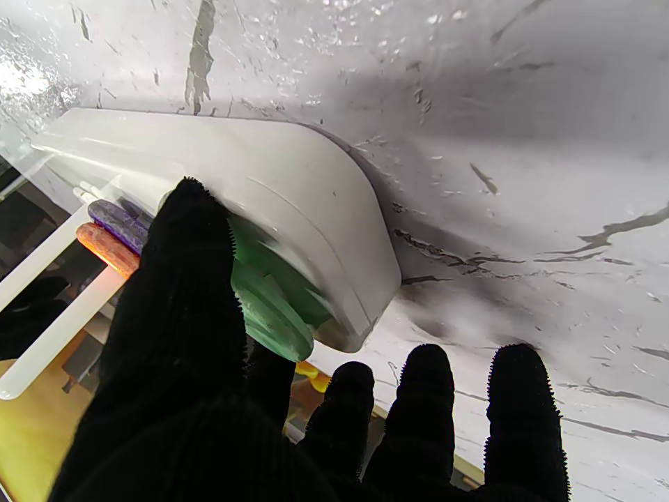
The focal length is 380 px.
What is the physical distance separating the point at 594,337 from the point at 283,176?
0.323ft

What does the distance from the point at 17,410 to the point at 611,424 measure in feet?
3.360

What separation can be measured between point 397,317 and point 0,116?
1.506ft

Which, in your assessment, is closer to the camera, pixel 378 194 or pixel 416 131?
pixel 416 131

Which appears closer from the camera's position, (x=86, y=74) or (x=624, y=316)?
(x=624, y=316)

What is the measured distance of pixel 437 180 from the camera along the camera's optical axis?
9.8 centimetres

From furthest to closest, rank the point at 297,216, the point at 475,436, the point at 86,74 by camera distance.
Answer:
the point at 475,436 > the point at 86,74 > the point at 297,216

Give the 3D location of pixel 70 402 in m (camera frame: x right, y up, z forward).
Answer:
(-0.546, -0.313, 0.750)

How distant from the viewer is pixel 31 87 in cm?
23.9

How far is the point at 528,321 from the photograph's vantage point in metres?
0.122

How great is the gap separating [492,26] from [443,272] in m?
0.079

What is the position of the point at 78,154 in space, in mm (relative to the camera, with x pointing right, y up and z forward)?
(-116, 44, 168)

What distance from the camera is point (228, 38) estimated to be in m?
0.102

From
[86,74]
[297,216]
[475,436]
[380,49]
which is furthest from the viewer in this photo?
[475,436]

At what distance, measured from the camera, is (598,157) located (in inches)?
2.77

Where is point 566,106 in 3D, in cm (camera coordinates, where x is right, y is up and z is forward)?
(4.0, 2.5, 6.7)

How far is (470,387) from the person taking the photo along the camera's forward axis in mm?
195

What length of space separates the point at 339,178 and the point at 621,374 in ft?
0.335

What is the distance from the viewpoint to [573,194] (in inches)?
3.10

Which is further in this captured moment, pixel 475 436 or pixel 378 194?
pixel 475 436

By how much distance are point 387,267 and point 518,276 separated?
39mm

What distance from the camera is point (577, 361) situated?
123 mm

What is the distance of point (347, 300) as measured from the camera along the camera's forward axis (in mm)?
116
